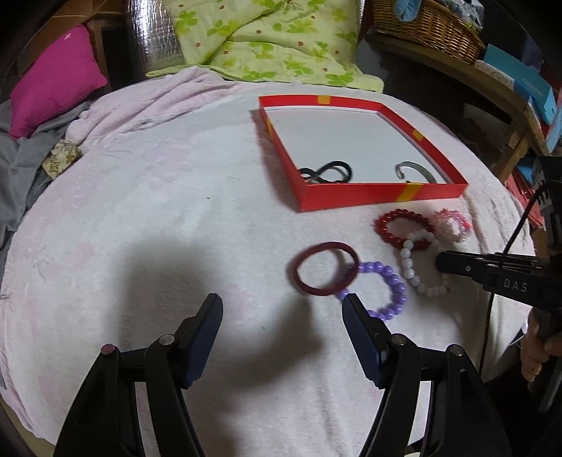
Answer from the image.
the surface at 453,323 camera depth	14.0 cm
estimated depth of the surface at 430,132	38.8 cm
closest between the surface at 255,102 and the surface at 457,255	The surface at 457,255
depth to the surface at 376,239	18.6 cm
